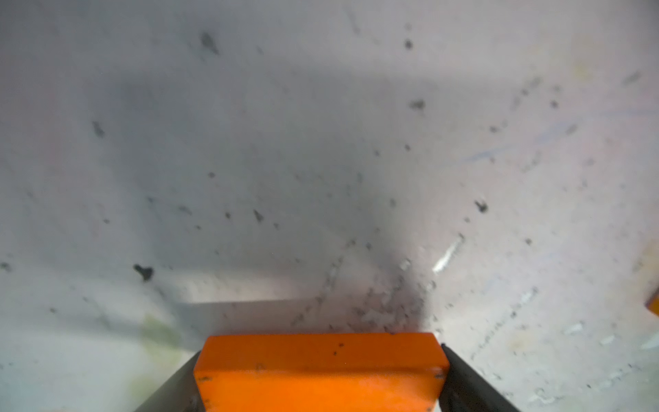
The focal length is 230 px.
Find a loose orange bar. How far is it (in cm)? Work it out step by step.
Location: (320, 374)
Edge pixels: (194, 372), (447, 372)
Apparent size = 447 - 194 = 253 px
Actual size: about 8.7 cm
Distance = focal length * actual size / apparent size = 230 * 8.7 / 253 = 7.9 cm
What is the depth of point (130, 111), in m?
0.06
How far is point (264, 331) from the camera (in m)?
0.10
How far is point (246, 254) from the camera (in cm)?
8.1
